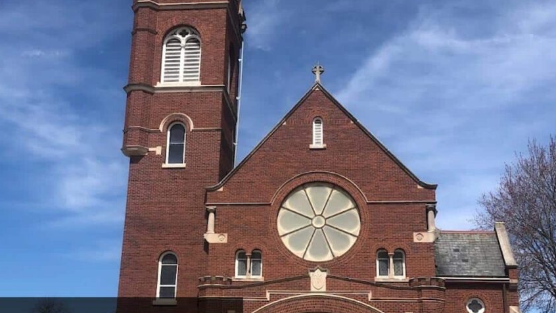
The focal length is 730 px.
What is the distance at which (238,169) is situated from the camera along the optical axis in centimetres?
2544

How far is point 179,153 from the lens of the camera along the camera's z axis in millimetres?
28105

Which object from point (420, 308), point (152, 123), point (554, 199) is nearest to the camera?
point (420, 308)

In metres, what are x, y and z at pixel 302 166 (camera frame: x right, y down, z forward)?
(0.86, 0.33, 25.33)

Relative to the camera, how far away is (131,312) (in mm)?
25579

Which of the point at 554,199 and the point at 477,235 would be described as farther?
the point at 554,199

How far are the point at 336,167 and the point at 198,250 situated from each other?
19.4 feet

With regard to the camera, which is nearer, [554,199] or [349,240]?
[349,240]

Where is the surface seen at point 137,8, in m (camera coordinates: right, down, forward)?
(-5.88, -6.18, 30.18)

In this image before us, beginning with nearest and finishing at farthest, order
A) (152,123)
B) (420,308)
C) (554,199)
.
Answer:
(420,308)
(152,123)
(554,199)

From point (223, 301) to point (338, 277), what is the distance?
380cm

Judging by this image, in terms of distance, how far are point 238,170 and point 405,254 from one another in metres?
6.41

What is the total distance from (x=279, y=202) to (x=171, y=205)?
4.58 m

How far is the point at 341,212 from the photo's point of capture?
24.8 meters

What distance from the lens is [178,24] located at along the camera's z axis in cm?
3002

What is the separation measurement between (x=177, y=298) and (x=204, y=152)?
18.4 feet

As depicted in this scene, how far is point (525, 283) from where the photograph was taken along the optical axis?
3658cm

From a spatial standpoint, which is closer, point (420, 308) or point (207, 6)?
point (420, 308)

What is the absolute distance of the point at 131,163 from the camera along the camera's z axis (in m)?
27.7

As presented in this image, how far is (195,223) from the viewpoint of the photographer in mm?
26715

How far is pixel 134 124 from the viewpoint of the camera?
91.7ft

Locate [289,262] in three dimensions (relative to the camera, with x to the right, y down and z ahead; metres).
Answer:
(0.38, 3.51, 24.15)

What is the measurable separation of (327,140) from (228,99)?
6132 mm
